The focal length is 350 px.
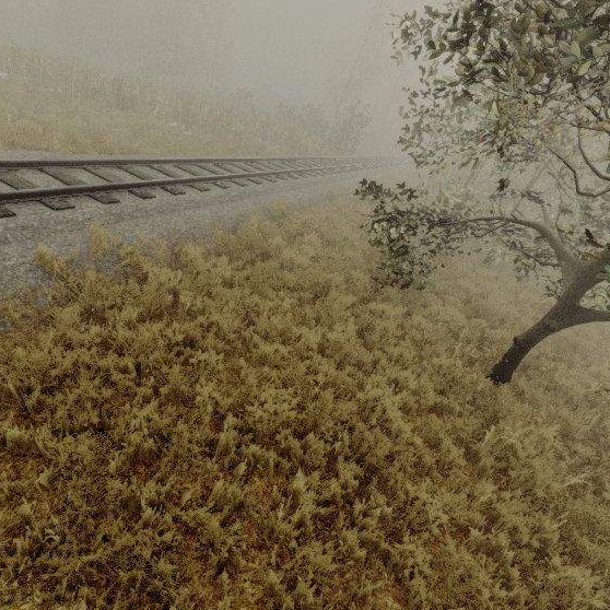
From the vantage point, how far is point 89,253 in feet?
19.6

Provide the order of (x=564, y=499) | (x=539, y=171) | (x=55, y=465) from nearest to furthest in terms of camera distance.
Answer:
(x=55, y=465), (x=564, y=499), (x=539, y=171)

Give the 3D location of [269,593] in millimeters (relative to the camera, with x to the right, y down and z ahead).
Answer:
(-320, 2590, 3193)

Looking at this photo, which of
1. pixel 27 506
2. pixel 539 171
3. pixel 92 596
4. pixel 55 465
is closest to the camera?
pixel 92 596

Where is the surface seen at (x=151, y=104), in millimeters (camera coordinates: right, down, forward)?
(-9337, -12218, 21034)

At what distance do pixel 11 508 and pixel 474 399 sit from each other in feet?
21.7

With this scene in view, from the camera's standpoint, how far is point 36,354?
12.5 feet

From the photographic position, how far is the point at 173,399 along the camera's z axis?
4.62m

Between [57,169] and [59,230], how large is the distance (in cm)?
282

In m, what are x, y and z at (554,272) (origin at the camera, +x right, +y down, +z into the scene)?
(11.74, -1.53, 16.45)

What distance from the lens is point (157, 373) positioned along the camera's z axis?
4490mm

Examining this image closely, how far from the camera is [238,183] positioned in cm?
1169

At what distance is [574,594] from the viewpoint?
358 centimetres

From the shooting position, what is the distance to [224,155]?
1612 cm

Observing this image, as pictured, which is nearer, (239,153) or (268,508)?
(268,508)

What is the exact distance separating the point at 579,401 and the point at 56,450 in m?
8.92

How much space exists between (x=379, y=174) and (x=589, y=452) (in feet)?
79.9

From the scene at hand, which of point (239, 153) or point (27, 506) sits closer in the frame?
point (27, 506)

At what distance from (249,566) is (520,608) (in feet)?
9.19

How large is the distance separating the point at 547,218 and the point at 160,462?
740cm

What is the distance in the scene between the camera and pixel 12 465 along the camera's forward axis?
343cm

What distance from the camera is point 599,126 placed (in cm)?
294
